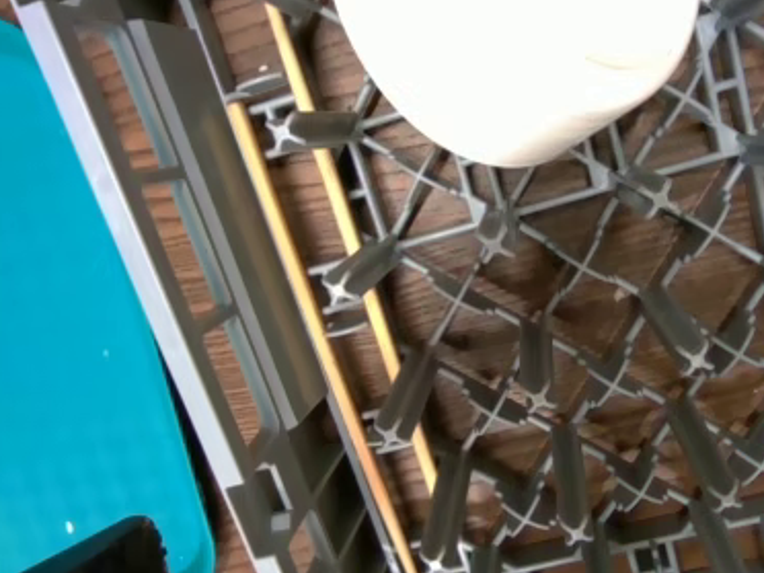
Which way must the camera pan, left or right, for the teal tray at (x=5, y=426) to leave the frame without ever passing the middle? Answer: right
To push the teal tray at (x=5, y=426) off the farther of the photo's left and right edges, which side of it do I poke, right or left? Answer: left
